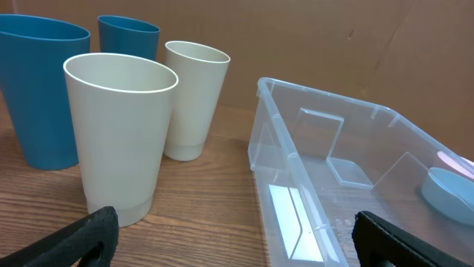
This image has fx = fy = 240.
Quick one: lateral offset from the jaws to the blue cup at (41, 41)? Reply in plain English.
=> The left-right offset of the blue cup at (41, 41) with respect to the end effector is 0.182 metres left.
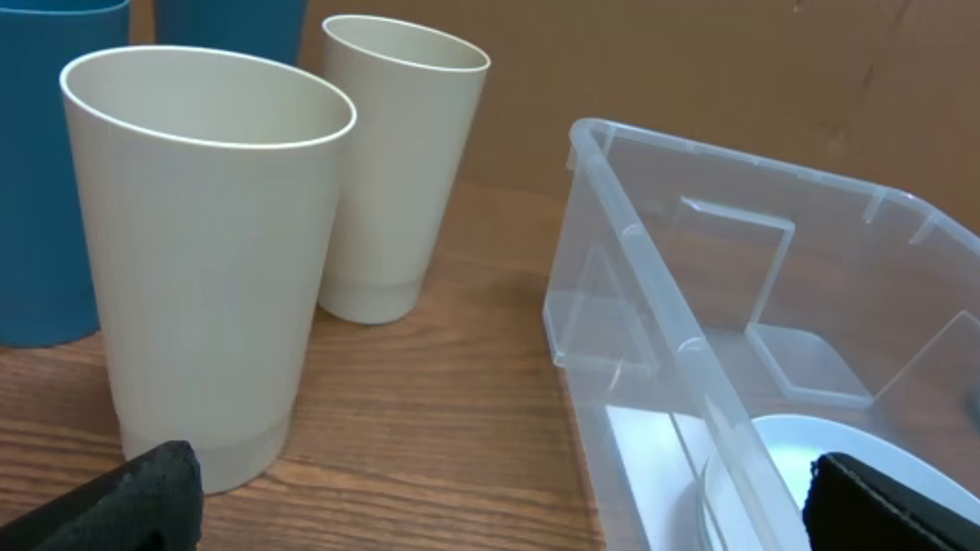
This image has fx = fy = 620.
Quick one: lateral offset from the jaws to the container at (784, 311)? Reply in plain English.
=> The left-right offset of the container at (784, 311) with respect to the end effector is 0.216 metres right.
